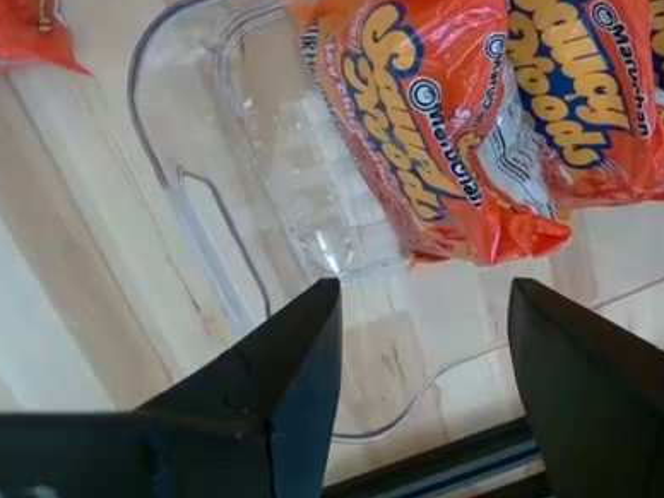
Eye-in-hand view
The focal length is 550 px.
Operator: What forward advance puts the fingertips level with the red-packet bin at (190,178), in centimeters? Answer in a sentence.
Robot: Along the tool axis, the red-packet bin at (190,178) sits beyond the tool tip by 16.5 cm.
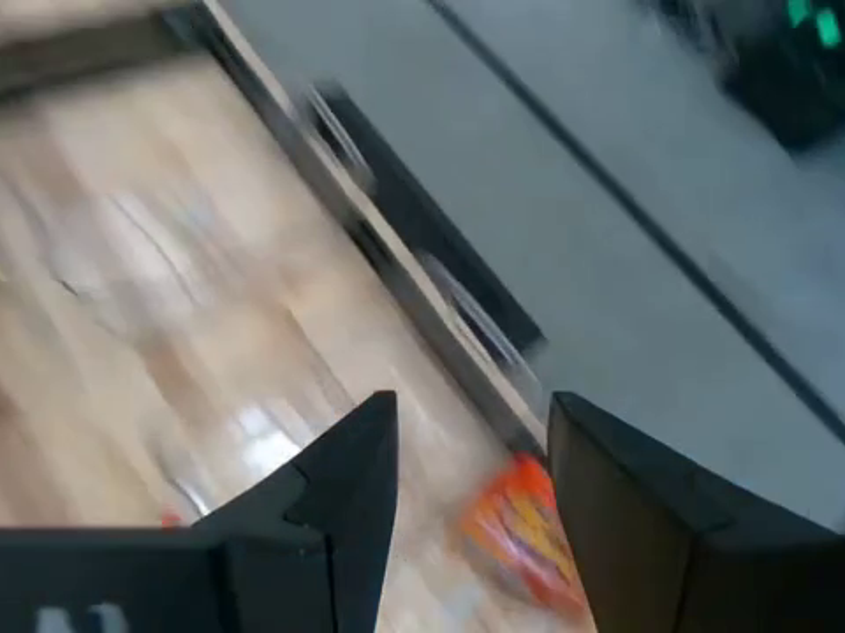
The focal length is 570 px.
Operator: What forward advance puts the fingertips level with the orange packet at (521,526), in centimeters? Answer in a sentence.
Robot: Along the tool axis, the orange packet at (521,526) sits beyond the tool tip by 27.0 cm.
